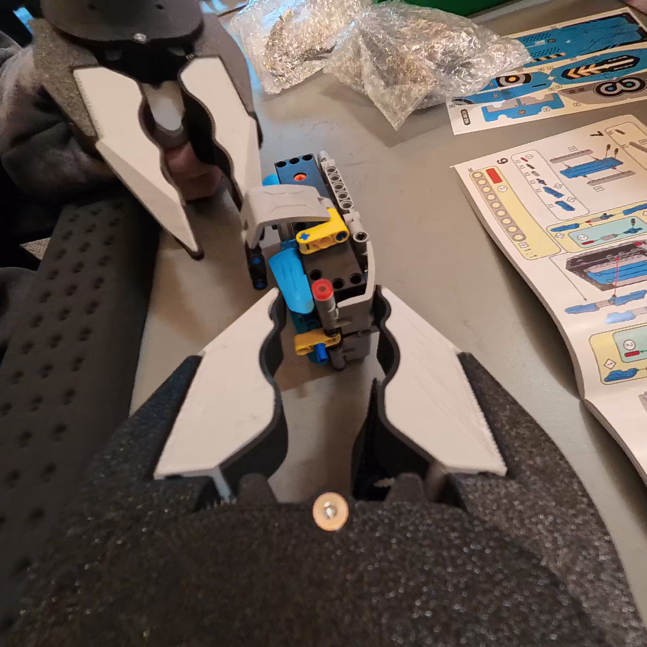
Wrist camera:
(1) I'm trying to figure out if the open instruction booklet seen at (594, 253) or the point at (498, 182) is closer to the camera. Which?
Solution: The open instruction booklet seen at (594, 253).
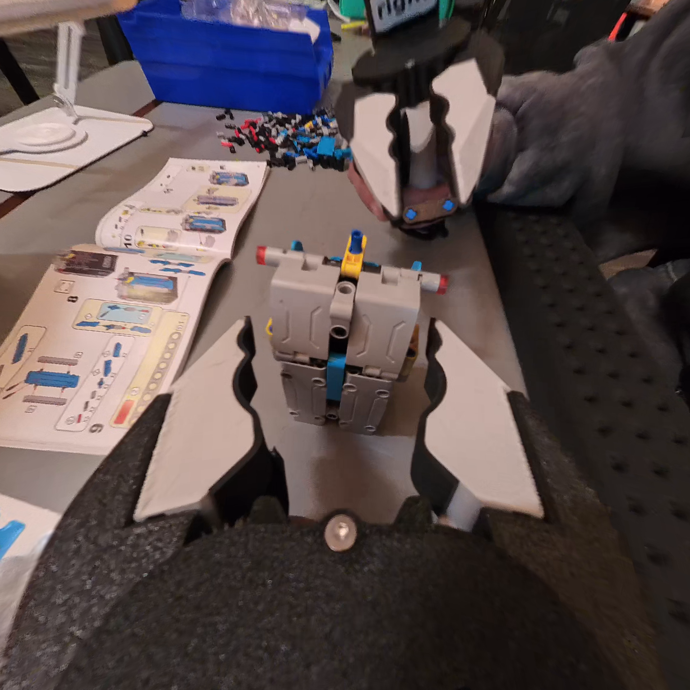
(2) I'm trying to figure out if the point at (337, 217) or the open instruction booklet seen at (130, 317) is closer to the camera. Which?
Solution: The open instruction booklet seen at (130, 317).
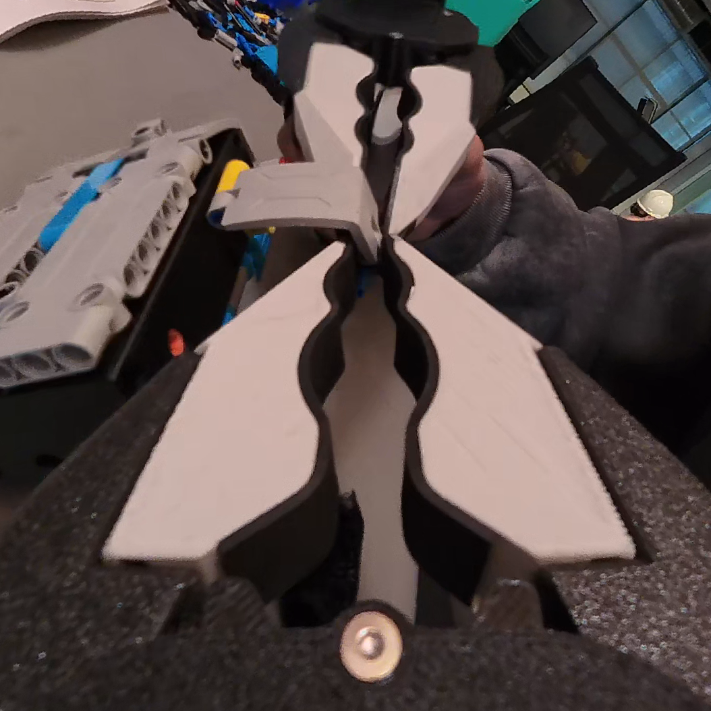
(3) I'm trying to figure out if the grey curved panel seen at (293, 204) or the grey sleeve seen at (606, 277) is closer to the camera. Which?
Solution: The grey curved panel.
